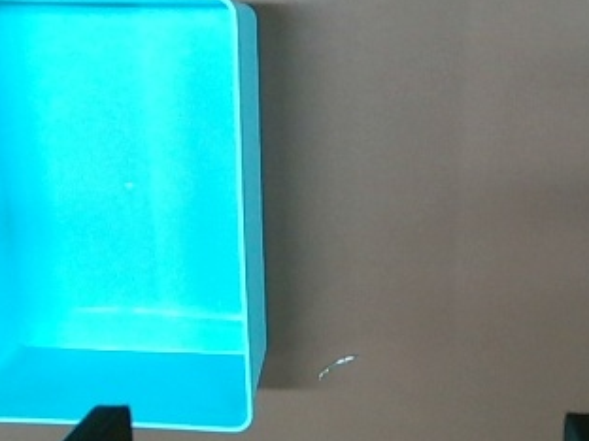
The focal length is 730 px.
Q: Estimate the distance between the camera and point <208, 308>. In inches, please.
A: around 26.0 in
Q: What's the z-distance of point <329, 379> from the camera in inches?
A: around 26.0 in
Q: Point <133, 349> to point <225, 268>, how far in inches?
A: around 4.7 in
Q: Could you estimate how far point <276, 406> is from the camera in inches?
A: around 26.6 in
Q: Point <114, 70> is how far from the camera in inches?
A: around 23.9 in
